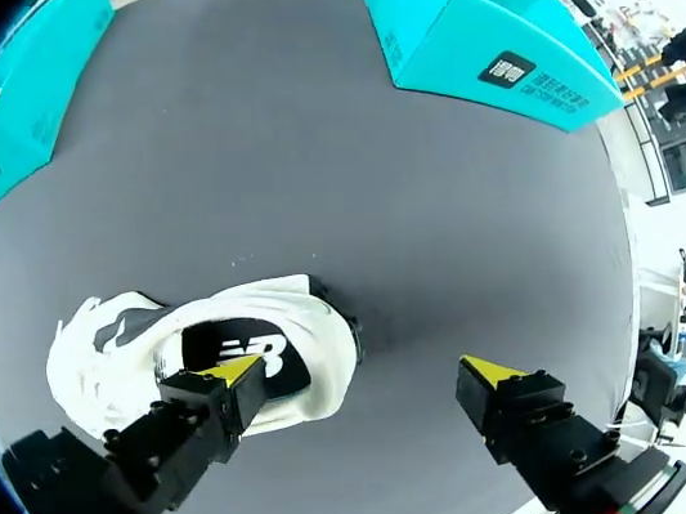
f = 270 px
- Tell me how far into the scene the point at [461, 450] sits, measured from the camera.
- 228 mm
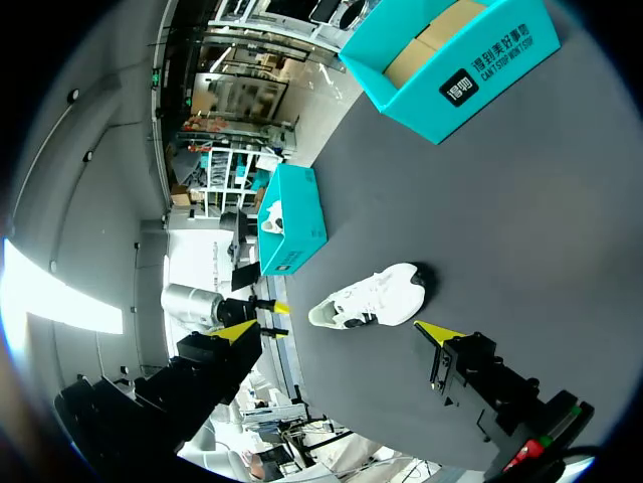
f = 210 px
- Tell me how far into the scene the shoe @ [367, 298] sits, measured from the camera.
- 378 mm
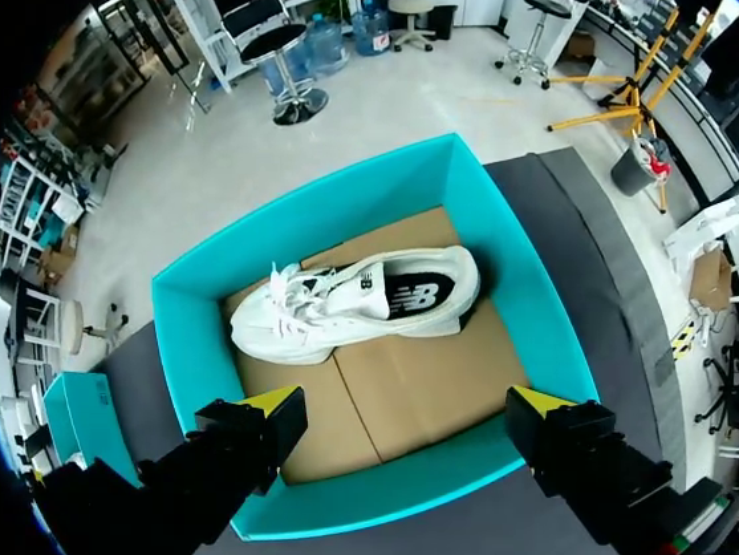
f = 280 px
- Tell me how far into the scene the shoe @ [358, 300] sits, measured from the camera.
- 244 mm
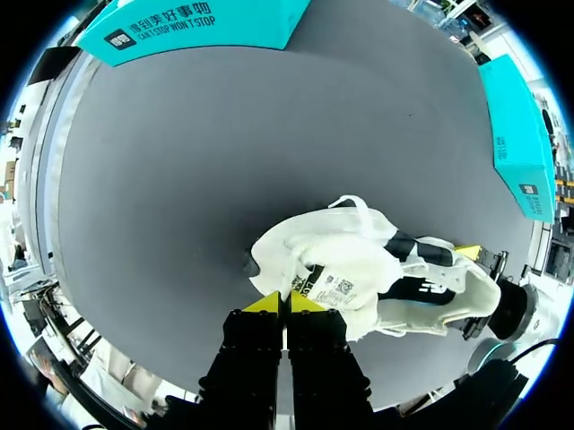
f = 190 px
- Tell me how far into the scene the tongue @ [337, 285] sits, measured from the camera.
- 124 mm
